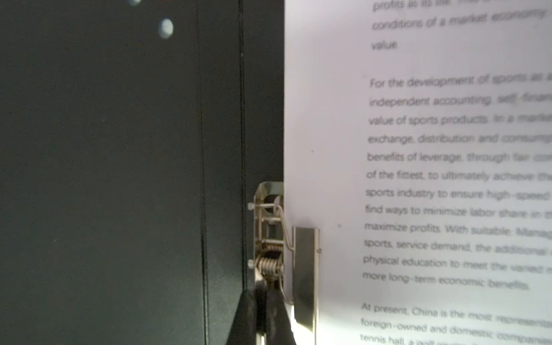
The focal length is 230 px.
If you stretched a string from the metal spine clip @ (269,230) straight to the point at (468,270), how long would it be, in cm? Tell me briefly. Approximately 8.0 cm.
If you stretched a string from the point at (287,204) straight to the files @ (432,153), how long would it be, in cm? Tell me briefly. Approximately 6.0 cm.
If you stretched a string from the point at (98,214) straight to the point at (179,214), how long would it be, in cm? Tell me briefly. Approximately 4.6 cm.
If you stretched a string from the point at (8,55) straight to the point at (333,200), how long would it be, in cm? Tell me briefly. Approximately 18.2 cm.
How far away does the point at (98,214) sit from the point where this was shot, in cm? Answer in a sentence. That's 11.3 cm.
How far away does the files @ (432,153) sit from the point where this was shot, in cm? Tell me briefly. 9.1 cm.
